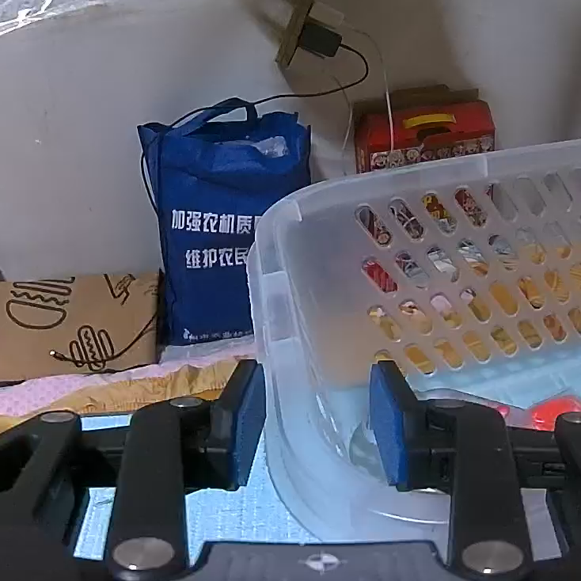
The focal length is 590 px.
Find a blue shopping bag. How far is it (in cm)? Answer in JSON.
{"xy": [213, 174], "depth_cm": 85.6}
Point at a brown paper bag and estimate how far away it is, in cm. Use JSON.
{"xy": [72, 324], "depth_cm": 90.9}
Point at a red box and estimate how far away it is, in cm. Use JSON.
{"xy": [433, 131], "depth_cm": 103.4}
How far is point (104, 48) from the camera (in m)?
0.85
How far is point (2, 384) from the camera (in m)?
0.84
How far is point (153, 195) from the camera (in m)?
0.88
